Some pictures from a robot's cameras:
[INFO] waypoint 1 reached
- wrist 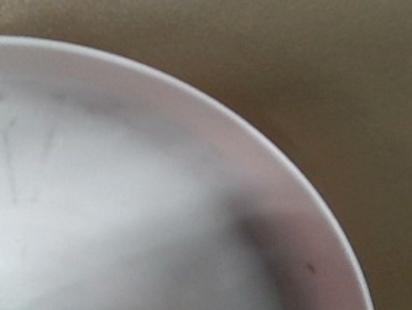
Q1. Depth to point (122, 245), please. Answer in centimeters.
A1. approx. 14.2cm

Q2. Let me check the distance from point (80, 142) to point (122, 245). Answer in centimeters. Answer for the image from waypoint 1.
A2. approx. 2.9cm

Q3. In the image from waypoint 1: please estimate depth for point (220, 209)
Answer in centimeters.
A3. approx. 14.0cm

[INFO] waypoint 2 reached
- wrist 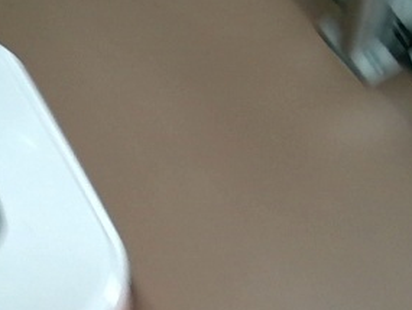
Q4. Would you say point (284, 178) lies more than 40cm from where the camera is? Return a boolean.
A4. true

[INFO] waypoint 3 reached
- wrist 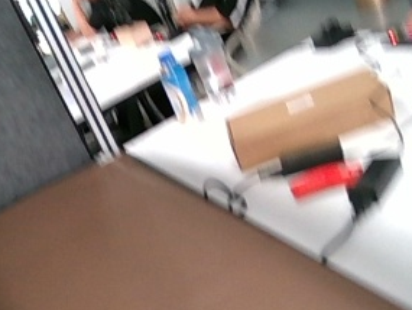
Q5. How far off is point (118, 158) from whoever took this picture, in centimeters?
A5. approx. 144.8cm

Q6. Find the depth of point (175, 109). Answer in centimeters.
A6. approx. 149.2cm

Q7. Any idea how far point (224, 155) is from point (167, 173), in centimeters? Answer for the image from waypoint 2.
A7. approx. 6.6cm

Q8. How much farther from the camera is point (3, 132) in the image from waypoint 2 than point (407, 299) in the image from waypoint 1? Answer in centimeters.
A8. 32.8cm

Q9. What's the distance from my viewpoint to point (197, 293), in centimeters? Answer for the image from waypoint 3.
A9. approx. 80.3cm

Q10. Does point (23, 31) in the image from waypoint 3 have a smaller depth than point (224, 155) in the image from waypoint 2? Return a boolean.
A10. false

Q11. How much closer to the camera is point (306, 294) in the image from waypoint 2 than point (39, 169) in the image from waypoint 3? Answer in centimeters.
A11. 92.6cm

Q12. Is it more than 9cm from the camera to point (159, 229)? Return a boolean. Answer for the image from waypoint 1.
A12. true

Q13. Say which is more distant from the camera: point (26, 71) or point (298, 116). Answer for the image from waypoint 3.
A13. point (26, 71)

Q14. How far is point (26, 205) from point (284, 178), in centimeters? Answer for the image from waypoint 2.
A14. approx. 27.9cm

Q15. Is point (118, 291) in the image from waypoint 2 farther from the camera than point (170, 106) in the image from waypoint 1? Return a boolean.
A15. true

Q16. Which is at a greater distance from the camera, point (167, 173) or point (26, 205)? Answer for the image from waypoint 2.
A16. point (167, 173)

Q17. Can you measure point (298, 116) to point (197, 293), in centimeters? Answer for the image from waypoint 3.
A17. approx. 43.4cm

